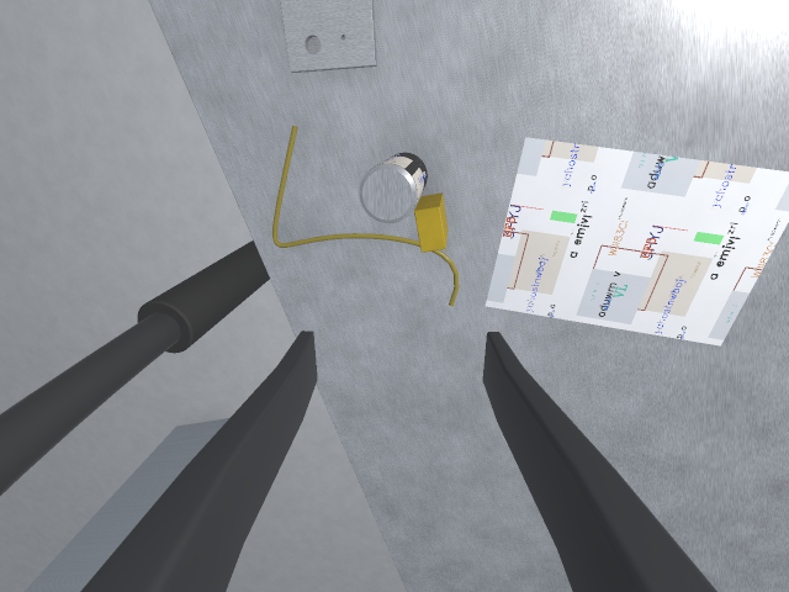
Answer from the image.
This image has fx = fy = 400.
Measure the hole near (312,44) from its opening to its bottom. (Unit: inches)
roughly 0.4 inches
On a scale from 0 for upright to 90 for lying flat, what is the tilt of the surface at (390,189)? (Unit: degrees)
roughly 90 deg
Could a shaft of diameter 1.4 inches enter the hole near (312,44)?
no
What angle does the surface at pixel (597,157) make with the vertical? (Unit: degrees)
roughly 90 deg
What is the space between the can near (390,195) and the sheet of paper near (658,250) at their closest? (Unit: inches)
roughly 4.0 inches
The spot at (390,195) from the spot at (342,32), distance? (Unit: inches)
roughly 7.9 inches
